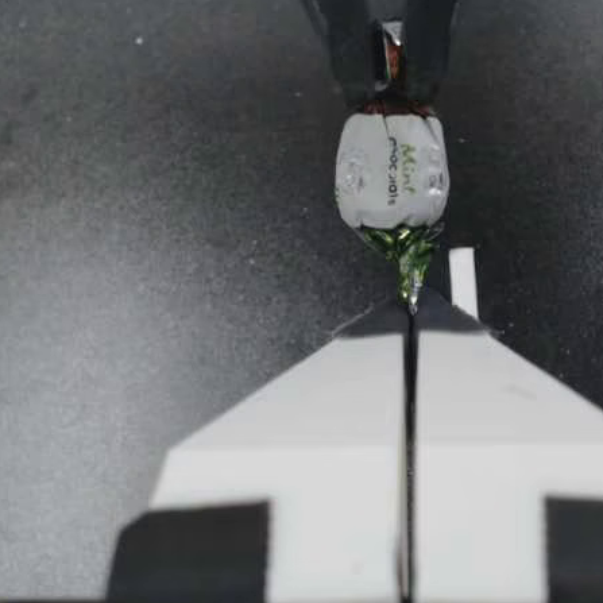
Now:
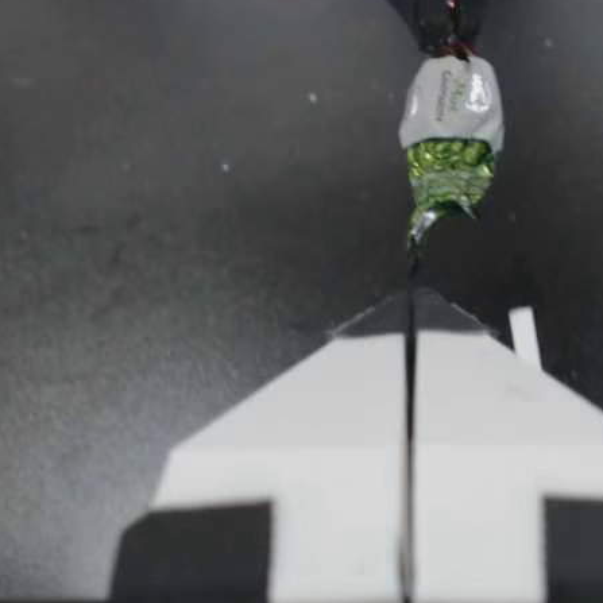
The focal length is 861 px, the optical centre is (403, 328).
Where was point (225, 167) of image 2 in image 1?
[138, 41]
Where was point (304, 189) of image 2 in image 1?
[230, 79]
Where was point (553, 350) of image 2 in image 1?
[491, 295]
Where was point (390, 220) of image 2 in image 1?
[326, 127]
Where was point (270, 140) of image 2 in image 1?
[193, 15]
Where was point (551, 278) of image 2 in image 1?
[497, 215]
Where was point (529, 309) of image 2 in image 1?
[471, 251]
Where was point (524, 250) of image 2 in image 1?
[470, 179]
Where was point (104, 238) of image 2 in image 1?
out of view
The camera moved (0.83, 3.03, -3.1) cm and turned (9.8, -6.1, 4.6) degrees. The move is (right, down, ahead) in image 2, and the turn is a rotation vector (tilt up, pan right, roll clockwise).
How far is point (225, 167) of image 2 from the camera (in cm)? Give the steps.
In image 1: (138, 41)
Lens distortion: small
Without the rotation = (138, 41) rotated by (-9.8, 6.1, -4.6) degrees = (229, 219)
Disparity in y = 219 - 167 = 52 px
Pixels from centre = 219 - 328 = -109 px
Depth = (focal length * move down - pixels from centre * move ahead) / disparity = (861 * 3.03 - (-109) * (-3.1)) / 52 = (2608.83 - 337.9) / 52 = 2270.93 / 52 = 43.7 cm
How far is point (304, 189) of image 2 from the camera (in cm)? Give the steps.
In image 1: (230, 79)
Lens distortion: small
Without the rotation = (230, 79) rotated by (-9.8, 6.1, -4.6) degrees = (315, 245)
Disparity in y = 245 - 189 = 56 px
Pixels from centre = 245 - 328 = -83 px
Depth = (focal length * move down - pixels from centre * move ahead) / disparity = (861 * 3.03 - (-83) * (-3.1)) / 56 = (2608.83 - 257.3) / 56 = 2351.53 / 56 = 42.0 cm
